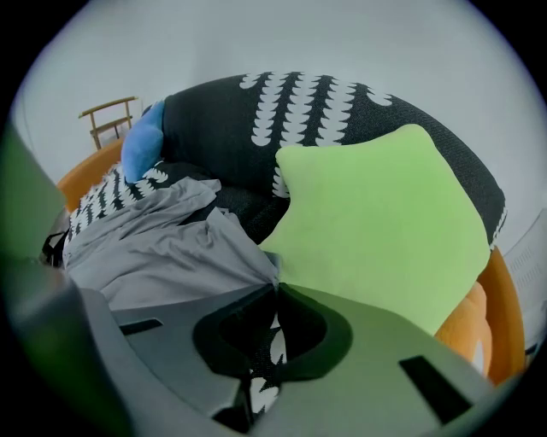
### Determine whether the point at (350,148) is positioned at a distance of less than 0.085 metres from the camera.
No

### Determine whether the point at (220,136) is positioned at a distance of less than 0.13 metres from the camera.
No

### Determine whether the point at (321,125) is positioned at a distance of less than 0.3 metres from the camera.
Yes

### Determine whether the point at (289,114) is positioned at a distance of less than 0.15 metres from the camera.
No

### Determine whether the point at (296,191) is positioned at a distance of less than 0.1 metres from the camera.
No

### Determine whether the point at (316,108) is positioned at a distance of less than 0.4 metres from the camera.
Yes

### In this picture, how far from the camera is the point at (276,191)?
About 0.284 metres

